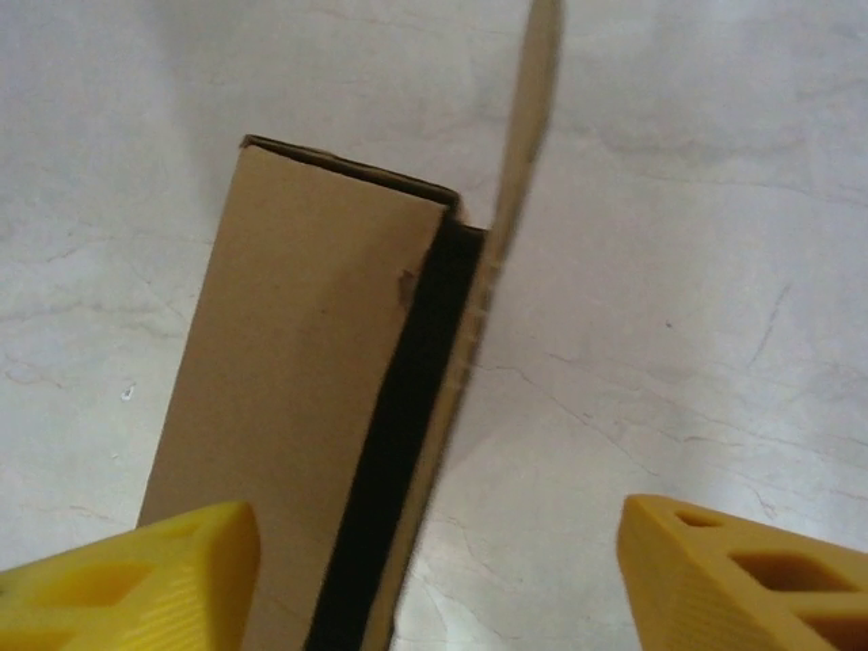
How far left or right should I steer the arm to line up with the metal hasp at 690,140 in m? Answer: Not in frame.
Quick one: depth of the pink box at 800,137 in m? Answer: No pink box in view.
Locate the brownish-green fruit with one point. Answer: Can't see any brownish-green fruit.
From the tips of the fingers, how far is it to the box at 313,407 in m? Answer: 0.038
